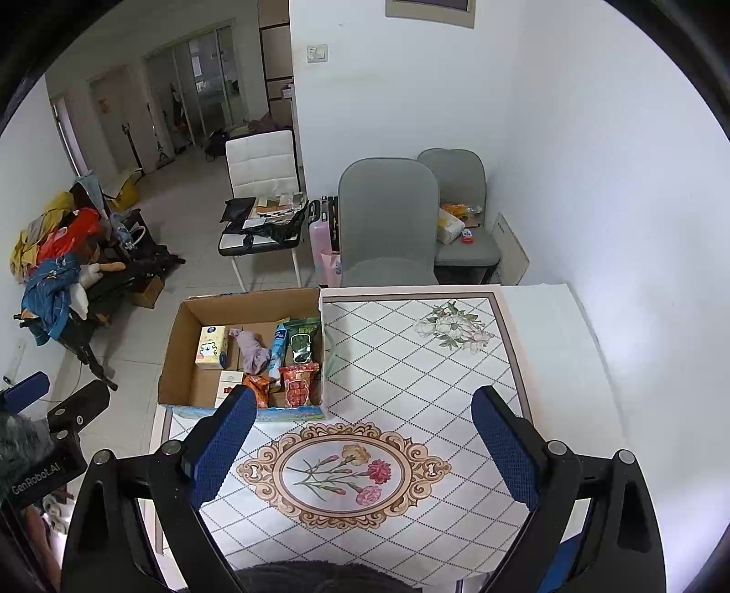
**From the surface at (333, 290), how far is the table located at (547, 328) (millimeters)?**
583 millimeters

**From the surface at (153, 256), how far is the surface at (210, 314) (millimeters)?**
1510 millimeters

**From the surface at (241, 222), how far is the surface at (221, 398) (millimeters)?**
1097 millimeters

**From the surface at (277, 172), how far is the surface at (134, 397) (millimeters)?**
1552 millimeters

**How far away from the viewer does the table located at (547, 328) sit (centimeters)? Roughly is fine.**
64 centimeters

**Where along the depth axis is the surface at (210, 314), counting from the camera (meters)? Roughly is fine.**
0.60 meters

